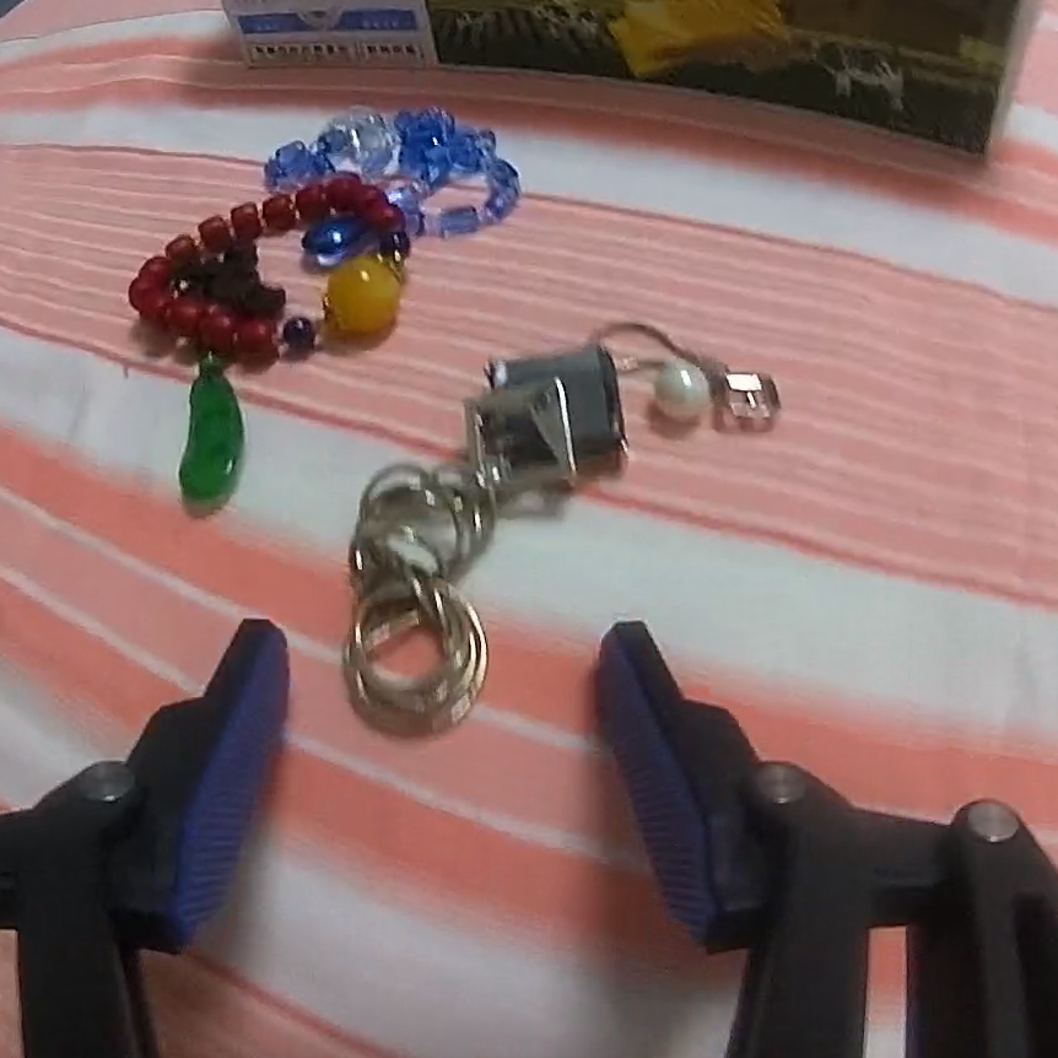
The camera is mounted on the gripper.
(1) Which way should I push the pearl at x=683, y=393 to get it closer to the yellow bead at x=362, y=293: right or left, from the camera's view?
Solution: left
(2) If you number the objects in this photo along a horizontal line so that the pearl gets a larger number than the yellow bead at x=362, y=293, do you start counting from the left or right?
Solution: left
